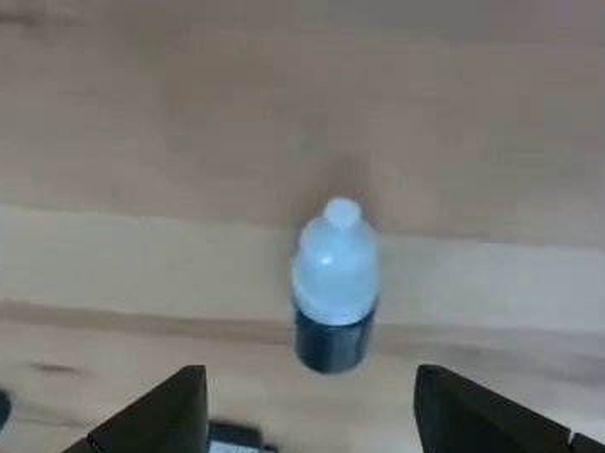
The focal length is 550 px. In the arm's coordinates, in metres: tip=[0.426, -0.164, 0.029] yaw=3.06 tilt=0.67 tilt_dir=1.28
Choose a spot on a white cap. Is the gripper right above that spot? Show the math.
White cap: pixel (333, 315)
Going straight down, the gripper lands at: (331, 335)
Error right in the image: about 0.000 m
Error up in the image: about 0.008 m
Image right, in the arm's axes = (cos(yaw), sin(yaw)) = (cos(3.06), sin(3.06)) = (-0.997, 0.082)
Image up, in the arm's axes = (-sin(yaw), cos(yaw)) = (-0.082, -0.997)
Move = error right * image right + error up * image up = 0.000 * (-0.997, 0.082) + 0.008 * (-0.082, -0.997) = (-0.001, -0.008) m
Target = tip + move = (0.426, -0.164) + (-0.001, -0.008) = (0.425, -0.172) m
Length of the move = sqrt((-0.001)^2 + (-0.008)^2) = 0.008 m
Lined up (within 0.02 m)? 0.008 < 0.02, so yes
